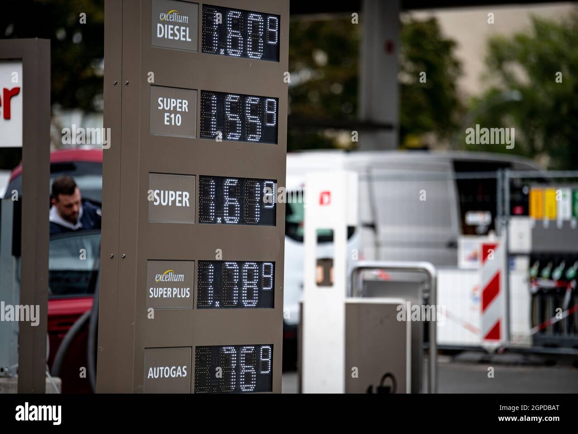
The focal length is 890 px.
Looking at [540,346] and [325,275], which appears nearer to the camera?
[325,275]

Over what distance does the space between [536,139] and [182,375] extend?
48.1 meters

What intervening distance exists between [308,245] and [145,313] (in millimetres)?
3186

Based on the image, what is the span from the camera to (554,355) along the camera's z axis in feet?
41.2

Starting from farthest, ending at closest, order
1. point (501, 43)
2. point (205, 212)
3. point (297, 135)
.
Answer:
point (501, 43) → point (297, 135) → point (205, 212)

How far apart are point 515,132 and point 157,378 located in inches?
1922

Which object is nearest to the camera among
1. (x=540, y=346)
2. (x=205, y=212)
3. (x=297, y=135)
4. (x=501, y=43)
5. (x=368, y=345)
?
(x=205, y=212)

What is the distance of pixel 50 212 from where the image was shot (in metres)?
8.47

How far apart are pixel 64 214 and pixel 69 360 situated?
1.40 m

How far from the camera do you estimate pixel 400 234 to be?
1445 centimetres

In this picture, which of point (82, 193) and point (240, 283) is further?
point (82, 193)

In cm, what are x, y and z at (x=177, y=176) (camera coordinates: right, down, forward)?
(-67, -24, 529)

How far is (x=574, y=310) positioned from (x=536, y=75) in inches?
1700

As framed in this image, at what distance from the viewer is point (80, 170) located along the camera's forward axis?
351 inches

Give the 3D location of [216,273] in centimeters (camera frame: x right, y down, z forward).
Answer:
(-45, 34, 542)

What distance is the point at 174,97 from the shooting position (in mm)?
5284

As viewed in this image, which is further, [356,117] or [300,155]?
[356,117]

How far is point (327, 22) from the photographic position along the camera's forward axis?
112ft

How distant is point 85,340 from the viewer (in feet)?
26.2

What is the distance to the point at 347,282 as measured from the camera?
8915 millimetres

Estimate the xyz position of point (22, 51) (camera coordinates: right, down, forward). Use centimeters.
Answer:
(-187, -116, 624)

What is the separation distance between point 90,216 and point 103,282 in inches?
138

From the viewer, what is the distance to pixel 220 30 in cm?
544
